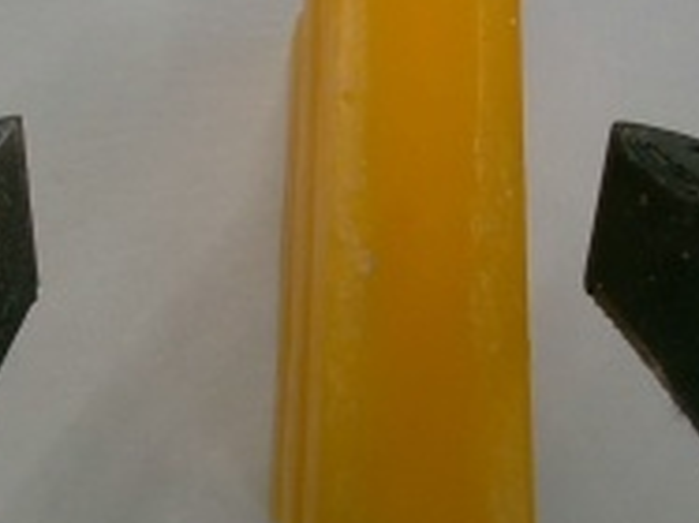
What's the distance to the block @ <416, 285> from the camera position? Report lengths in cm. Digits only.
11.2
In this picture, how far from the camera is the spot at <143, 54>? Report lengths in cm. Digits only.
17.7
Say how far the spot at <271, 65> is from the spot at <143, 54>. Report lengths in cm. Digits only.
2.9
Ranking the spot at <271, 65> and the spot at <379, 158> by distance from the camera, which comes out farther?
spot at <271, 65>
